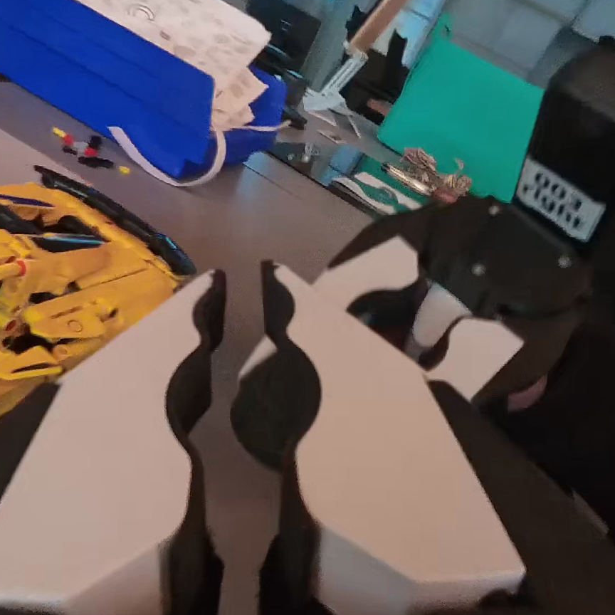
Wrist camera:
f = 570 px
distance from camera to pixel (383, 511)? The depth is 7.4 cm.
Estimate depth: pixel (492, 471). 8.1 cm from the camera.
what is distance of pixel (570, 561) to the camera I'd say 7.0 cm.
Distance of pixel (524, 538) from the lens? 7.2 cm.
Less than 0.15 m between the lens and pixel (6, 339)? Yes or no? no
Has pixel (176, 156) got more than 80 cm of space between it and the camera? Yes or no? no
